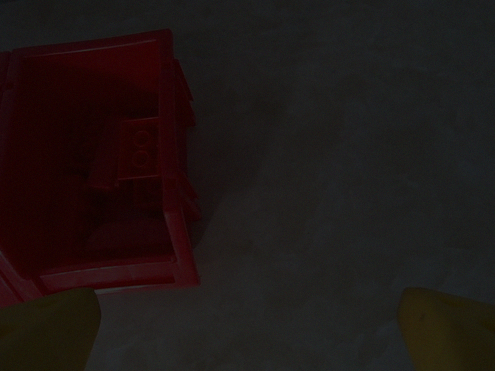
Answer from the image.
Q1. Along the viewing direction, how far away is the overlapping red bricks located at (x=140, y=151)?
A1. 22.4 centimeters

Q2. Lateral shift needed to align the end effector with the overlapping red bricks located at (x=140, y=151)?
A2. 7.9 centimeters left

